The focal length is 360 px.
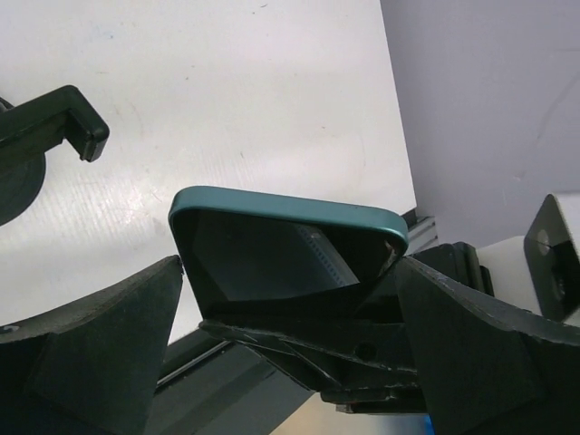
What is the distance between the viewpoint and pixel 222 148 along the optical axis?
0.406 meters

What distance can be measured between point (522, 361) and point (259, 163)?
39.7 centimetres

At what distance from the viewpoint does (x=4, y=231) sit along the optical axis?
0.896 ft

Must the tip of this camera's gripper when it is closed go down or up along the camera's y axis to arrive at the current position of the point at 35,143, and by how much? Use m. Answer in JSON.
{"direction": "up", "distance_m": 0.049}

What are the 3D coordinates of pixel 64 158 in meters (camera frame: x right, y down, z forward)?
(-0.194, -0.055, 0.300)

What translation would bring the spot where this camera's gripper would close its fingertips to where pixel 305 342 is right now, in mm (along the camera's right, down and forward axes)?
(8, 37, 11)

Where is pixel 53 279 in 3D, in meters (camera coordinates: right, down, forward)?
(-0.200, 0.047, 0.294)

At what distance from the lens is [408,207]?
0.683 meters

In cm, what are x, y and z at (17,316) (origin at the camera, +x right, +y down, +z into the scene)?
(-21.8, 7.4, 27.8)

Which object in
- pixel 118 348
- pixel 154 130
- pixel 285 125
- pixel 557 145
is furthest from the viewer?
pixel 557 145

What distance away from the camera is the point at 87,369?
8.1 cm

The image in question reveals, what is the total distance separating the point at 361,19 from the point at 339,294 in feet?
1.911

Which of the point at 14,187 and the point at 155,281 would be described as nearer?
the point at 155,281

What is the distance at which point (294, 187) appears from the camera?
0.482 metres

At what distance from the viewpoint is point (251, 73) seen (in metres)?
0.435

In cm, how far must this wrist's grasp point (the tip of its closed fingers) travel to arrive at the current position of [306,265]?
2.2

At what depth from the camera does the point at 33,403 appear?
6.5 centimetres

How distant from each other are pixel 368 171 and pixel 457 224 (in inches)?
9.92

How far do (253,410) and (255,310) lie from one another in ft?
1.028

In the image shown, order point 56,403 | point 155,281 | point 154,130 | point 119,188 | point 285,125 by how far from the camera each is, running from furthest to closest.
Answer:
1. point 285,125
2. point 154,130
3. point 119,188
4. point 155,281
5. point 56,403

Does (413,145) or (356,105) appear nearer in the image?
(356,105)

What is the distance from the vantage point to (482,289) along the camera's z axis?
15.8 centimetres

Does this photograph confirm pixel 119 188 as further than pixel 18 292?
Yes

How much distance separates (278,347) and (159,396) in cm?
24.4

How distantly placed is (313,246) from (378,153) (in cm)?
53.7

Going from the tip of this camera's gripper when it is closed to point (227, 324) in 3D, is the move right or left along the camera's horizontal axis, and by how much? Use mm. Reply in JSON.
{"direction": "left", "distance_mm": 29}

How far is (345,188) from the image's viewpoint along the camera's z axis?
0.555 meters
